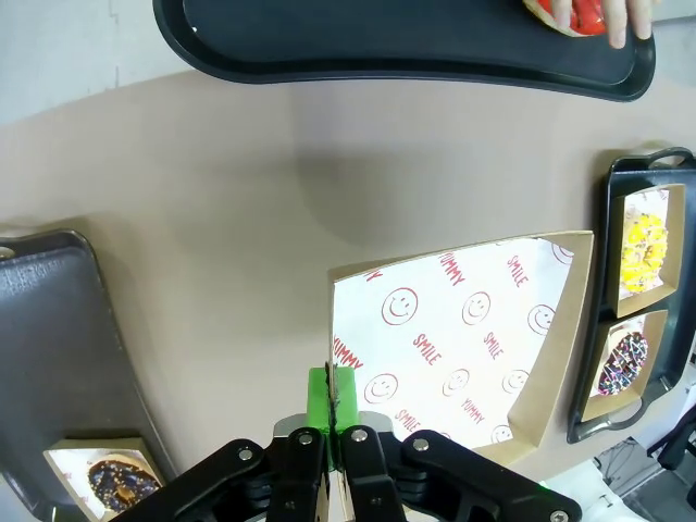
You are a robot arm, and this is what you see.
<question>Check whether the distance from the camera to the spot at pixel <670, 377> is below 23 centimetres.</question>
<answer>no</answer>
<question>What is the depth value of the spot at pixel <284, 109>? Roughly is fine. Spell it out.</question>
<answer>thirty centimetres</answer>
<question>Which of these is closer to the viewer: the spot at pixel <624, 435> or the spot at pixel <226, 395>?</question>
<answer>the spot at pixel <226, 395></answer>
